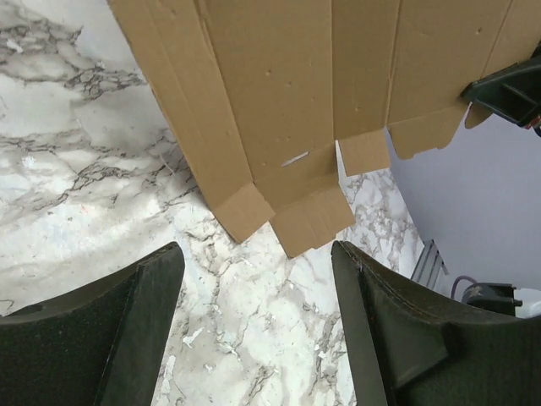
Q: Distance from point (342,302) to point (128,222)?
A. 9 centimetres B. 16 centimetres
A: B. 16 centimetres
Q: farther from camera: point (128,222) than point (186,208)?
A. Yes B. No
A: B. No
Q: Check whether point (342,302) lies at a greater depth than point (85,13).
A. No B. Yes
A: A. No
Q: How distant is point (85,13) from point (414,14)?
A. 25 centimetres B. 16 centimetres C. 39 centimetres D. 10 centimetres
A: A. 25 centimetres
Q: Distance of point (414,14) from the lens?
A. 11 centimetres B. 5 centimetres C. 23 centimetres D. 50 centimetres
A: C. 23 centimetres
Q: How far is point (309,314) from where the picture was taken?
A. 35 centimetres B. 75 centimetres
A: A. 35 centimetres
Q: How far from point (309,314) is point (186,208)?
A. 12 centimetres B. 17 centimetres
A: B. 17 centimetres
